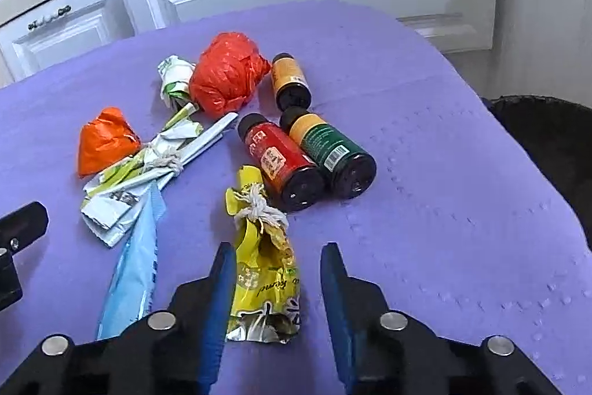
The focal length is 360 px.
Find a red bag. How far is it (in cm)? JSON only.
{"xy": [231, 67], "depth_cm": 23.1}
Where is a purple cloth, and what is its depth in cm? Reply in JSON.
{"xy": [466, 237], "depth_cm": 13.4}
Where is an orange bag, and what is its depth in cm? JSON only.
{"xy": [105, 140], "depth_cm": 19.7}
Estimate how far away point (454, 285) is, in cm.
12.0
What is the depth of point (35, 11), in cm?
59.6
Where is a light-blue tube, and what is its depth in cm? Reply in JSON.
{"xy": [128, 303], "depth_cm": 12.9}
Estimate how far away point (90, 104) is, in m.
0.320
